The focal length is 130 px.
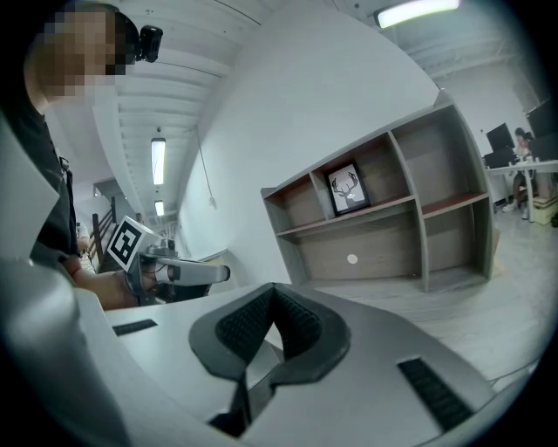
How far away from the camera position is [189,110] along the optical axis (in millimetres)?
1290

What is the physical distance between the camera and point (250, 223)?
3.605 ft

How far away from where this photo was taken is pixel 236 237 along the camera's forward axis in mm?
1306

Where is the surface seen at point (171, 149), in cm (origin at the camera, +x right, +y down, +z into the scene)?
(-186.9, -125.0, 178.2)

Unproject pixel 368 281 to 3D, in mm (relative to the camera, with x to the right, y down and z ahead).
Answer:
(430, 288, 516)

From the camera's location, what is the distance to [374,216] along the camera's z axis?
46.6 cm

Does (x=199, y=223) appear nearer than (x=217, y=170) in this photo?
No

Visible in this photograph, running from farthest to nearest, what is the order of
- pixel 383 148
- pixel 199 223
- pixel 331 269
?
pixel 199 223 > pixel 331 269 > pixel 383 148

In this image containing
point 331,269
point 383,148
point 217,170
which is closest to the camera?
point 383,148

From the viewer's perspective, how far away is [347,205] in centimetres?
50.4

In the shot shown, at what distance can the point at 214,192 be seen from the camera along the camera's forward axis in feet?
4.785

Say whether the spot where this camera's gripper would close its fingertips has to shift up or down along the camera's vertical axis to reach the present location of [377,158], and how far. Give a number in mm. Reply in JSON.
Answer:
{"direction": "up", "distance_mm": 296}

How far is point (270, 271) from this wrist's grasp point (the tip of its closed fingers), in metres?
1.012

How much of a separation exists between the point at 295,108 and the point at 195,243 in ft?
9.993

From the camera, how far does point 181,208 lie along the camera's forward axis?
9.882ft

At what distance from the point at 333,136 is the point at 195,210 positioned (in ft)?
7.784

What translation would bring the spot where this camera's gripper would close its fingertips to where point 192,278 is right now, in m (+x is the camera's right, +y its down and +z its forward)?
(-0.107, 0.024, 0.045)

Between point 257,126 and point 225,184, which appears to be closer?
point 257,126

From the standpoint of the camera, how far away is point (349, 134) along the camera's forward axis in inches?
18.53

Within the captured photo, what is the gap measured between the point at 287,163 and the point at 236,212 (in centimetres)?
70.2

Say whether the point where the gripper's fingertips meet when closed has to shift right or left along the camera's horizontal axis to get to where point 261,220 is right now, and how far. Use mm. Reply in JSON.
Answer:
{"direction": "left", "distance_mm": 109}

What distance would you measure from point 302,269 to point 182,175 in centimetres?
308.9

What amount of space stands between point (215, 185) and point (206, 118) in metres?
0.960

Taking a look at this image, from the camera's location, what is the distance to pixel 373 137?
318 mm

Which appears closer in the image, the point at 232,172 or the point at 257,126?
the point at 257,126

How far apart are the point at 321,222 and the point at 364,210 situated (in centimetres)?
17.6

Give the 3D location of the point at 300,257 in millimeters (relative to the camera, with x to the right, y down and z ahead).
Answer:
(140, 227, 775)
